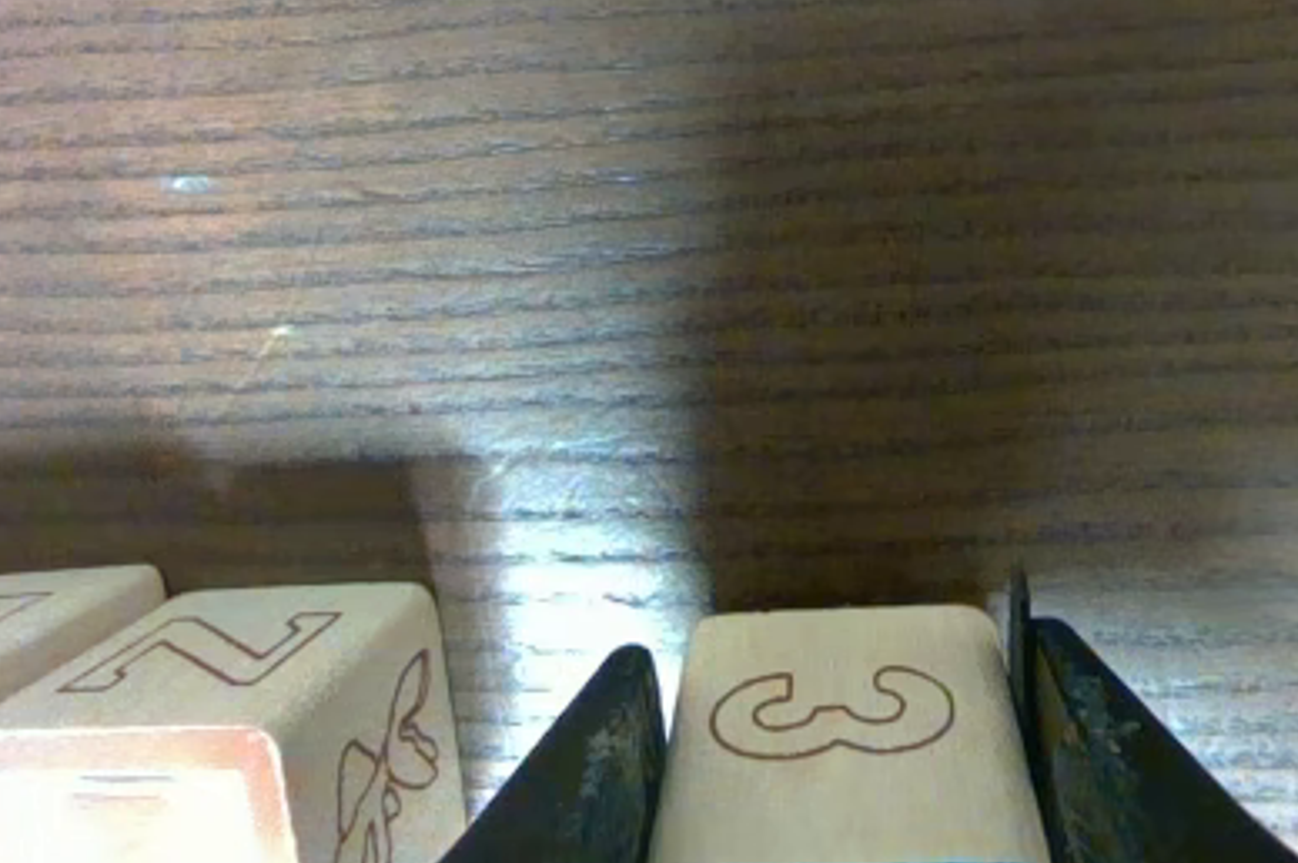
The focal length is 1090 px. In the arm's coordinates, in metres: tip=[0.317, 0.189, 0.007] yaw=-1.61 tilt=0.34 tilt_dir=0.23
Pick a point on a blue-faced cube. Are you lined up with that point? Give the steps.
Blue-faced cube: at (841, 724)
Going straight down, the gripper lands at: (809, 733)
Offset right in the image ~ 0.004 m
Offset up in the image ~ 0.005 m
Image right, in the arm's axes = (cos(yaw), sin(yaw)) = (cos(-1.61), sin(-1.61)) = (-0.039, -0.999)
Image up, in the arm's axes = (-sin(yaw), cos(yaw)) = (0.999, -0.039)
Move = offset right * image right + offset up * image up = 0.004 * (-0.039, -0.999) + 0.005 * (0.999, -0.039) = (0.005, -0.004) m
Target = tip + move = (0.317, 0.189) + (0.005, -0.004) = (0.322, 0.185) m
Length of the move = sqrt(0.005**2 + (-0.004)**2) = 0.006 m
Lined up (within 0.02 m)? 0.006 < 0.02, so yes
